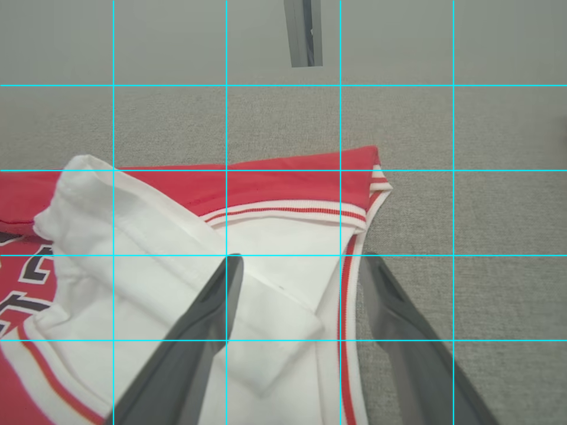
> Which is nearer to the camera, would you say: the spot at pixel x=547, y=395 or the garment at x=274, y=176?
the spot at pixel x=547, y=395
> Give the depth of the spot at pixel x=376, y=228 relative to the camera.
15.4 centimeters
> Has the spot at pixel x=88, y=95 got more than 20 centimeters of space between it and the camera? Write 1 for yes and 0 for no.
1
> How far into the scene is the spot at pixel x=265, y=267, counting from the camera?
13.3 centimeters
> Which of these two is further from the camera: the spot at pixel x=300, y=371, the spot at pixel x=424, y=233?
the spot at pixel x=424, y=233
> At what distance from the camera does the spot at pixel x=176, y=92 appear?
32.8 centimeters
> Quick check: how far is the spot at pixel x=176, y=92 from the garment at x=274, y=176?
21.8 centimeters
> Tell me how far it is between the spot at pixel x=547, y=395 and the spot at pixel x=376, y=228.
9.7 centimeters
